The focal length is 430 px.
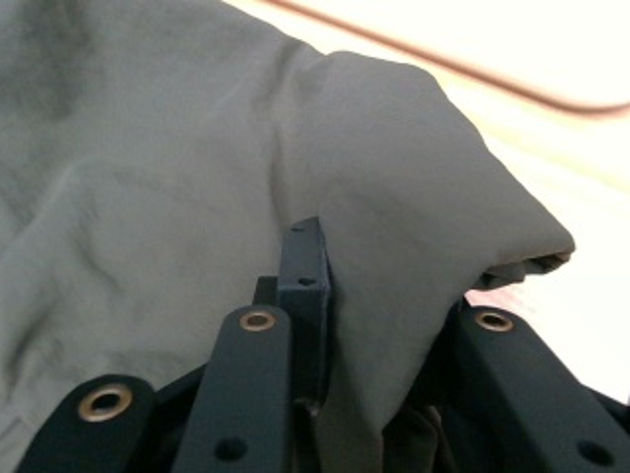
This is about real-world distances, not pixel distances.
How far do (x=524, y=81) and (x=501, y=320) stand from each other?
146mm

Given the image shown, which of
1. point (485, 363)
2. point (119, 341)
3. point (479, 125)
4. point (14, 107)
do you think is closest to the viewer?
point (485, 363)

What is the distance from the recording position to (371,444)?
73mm

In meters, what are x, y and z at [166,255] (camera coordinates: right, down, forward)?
(-0.045, 0.006, 0.129)

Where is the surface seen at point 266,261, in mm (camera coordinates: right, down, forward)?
(-13, 7, 116)

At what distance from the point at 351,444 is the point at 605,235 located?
128 mm

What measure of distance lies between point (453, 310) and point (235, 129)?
0.314 feet

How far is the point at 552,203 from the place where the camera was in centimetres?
15.7

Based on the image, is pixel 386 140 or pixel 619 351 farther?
pixel 619 351

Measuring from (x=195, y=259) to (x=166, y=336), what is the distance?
2.3cm

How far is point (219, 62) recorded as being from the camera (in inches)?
6.11

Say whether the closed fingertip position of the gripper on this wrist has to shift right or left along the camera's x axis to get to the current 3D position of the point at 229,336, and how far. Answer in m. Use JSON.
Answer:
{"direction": "left", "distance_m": 0.020}

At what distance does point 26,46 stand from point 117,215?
6.9 cm

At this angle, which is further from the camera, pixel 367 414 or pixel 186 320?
pixel 186 320

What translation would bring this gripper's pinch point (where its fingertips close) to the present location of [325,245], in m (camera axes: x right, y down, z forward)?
(-0.005, -0.005, -0.023)

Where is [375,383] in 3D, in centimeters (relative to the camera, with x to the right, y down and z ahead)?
(1.0, 2.5, 7.4)

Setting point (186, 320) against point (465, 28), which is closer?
point (186, 320)

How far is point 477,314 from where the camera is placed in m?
0.074

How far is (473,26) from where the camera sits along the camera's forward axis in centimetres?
18.8

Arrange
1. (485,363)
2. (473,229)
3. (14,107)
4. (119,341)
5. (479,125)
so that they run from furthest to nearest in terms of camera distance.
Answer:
(479,125)
(14,107)
(119,341)
(473,229)
(485,363)

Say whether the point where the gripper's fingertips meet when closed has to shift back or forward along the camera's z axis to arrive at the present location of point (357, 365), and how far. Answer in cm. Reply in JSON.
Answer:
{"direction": "back", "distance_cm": 3.6}

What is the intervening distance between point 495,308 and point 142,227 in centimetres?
10.4

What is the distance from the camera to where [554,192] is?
0.160 metres

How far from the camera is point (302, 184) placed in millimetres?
115

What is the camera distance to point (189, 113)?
0.148 metres

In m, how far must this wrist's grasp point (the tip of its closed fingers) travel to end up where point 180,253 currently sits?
0.050

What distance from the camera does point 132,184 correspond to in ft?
0.457
